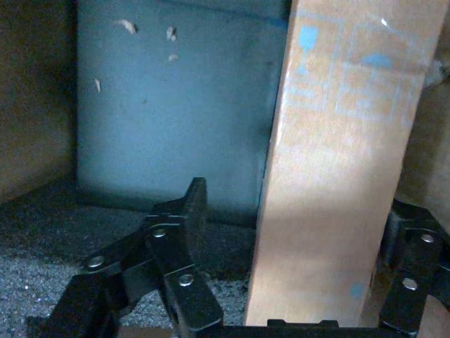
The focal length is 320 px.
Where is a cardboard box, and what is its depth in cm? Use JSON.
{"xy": [362, 43], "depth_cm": 10.9}
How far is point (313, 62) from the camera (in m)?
0.110
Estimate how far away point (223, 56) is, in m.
0.247
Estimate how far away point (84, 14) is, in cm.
23.4
